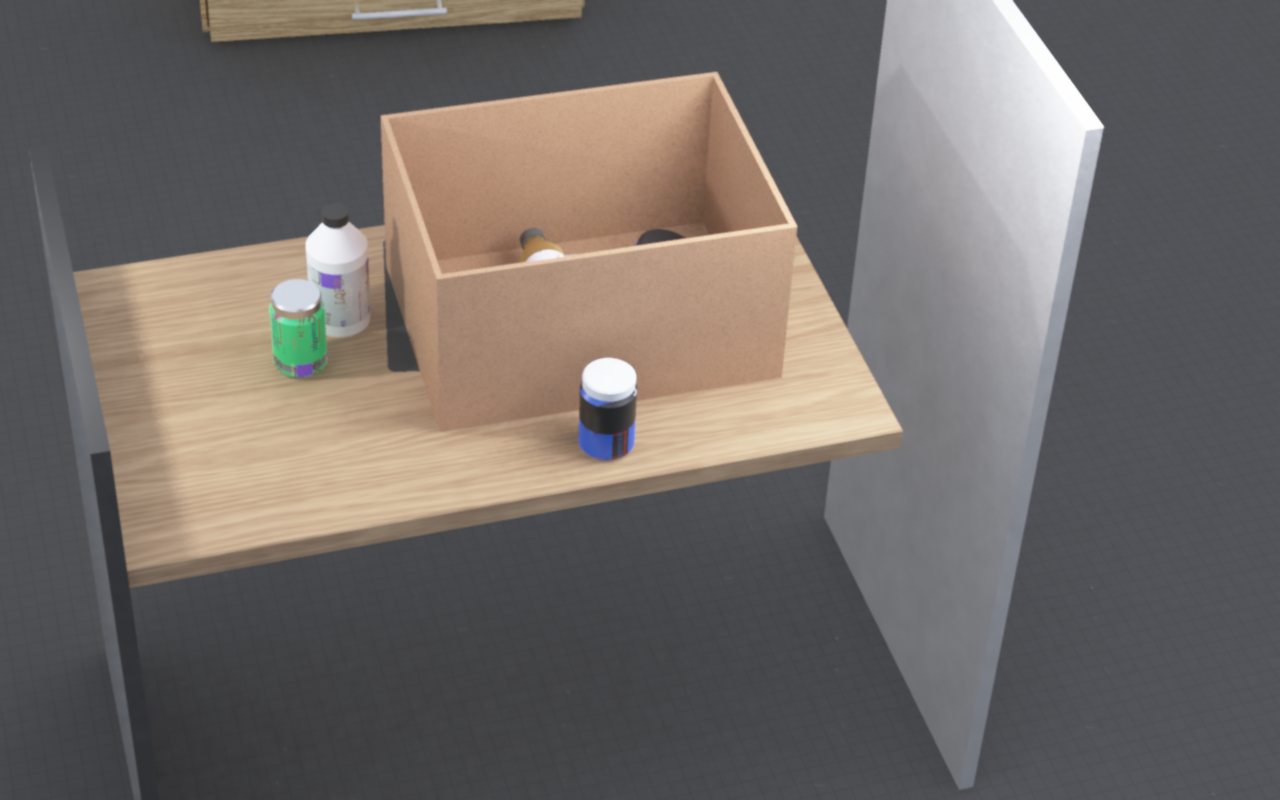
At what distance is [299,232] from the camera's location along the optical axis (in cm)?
413.5

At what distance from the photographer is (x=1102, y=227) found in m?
4.226

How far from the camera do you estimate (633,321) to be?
109.44 inches

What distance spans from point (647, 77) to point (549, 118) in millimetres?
1588

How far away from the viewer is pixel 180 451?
2773mm

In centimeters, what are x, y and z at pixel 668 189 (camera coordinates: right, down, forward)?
(3.4, -25.4, 305.5)

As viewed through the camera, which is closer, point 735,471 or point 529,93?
point 735,471

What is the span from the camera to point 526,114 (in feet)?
9.587

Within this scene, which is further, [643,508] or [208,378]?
[643,508]

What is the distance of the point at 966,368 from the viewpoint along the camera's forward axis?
3.043m

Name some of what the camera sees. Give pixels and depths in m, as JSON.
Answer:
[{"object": "jar", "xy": [607, 409], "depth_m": 2.730}]

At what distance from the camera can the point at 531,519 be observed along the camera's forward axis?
12.018 feet

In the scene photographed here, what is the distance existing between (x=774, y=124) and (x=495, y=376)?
173.8 cm

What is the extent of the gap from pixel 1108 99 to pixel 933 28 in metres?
1.619

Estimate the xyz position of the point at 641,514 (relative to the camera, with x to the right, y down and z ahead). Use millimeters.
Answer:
(2, 167, 3679)

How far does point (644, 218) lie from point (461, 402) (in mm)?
415

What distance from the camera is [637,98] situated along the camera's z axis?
9.681ft
